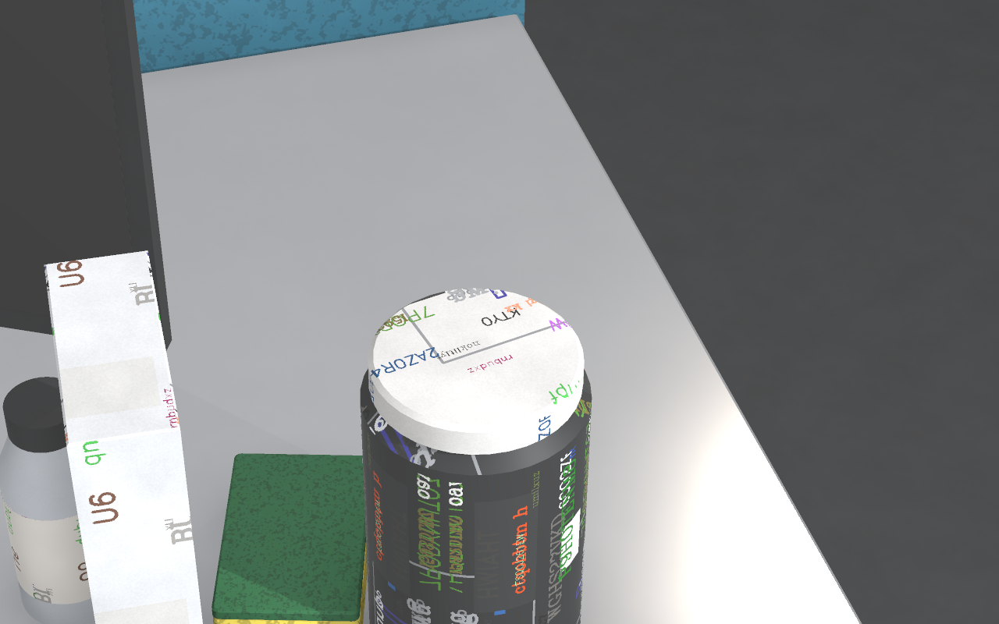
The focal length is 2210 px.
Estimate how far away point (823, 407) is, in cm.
236.8
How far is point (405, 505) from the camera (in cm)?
82.4
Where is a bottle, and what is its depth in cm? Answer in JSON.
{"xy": [43, 506], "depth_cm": 87.2}
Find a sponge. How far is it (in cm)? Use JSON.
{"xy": [293, 541], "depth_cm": 92.2}
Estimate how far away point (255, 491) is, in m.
0.944
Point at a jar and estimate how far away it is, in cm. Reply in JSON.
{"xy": [475, 462], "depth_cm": 80.2}
